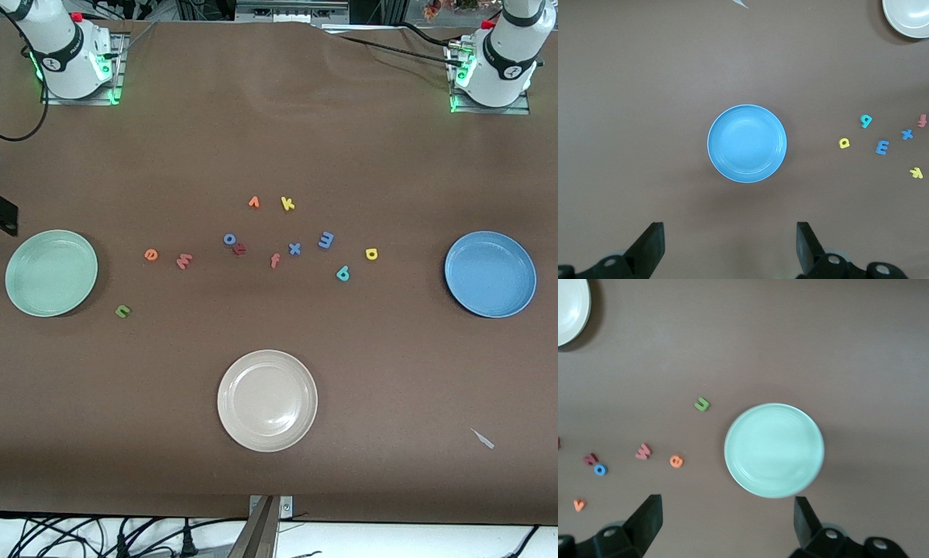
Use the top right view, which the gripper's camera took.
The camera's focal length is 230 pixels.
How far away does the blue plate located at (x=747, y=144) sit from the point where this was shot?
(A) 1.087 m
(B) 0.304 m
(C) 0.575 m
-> (C) 0.575 m
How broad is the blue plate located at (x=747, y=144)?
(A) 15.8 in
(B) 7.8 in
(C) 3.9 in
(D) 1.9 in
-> (B) 7.8 in
